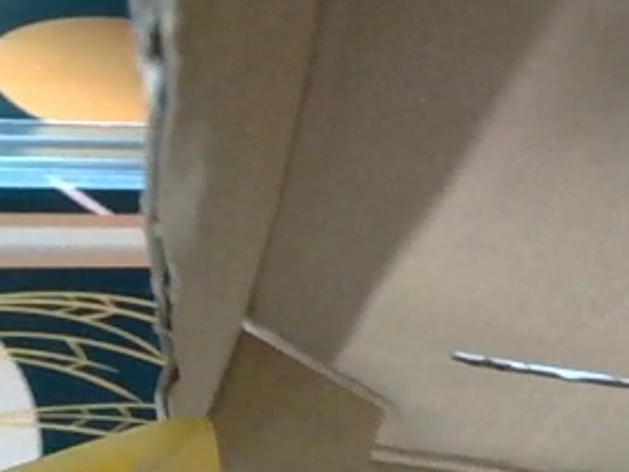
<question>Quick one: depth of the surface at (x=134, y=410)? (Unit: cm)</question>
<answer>72</answer>
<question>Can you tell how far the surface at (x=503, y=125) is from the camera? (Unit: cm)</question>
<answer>13</answer>
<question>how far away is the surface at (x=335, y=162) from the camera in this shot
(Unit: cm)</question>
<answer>14</answer>
